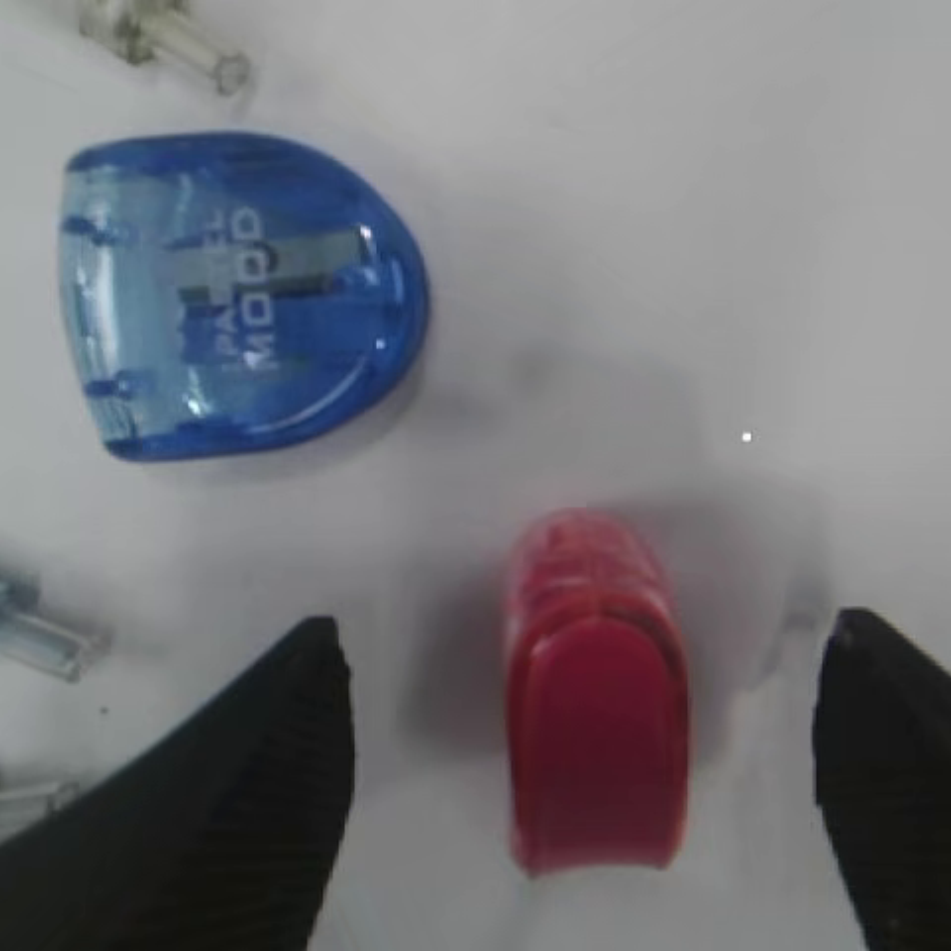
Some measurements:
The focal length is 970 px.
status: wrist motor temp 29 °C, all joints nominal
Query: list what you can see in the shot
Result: There's a translucent blue sharpener with lettering on it, a red rounded plastic item, a few small clear plastic pieces at the left edge, and two black gripper fingers.
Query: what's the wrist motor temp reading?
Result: The wrist motor temp is 29 °C.
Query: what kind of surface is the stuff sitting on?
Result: It's all on a plain white or light grey surface.
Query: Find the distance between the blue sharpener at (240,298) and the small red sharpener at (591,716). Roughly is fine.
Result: Around 60 mm
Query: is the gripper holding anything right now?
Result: No, the black fingers look open and don't appear to be gripping anything.
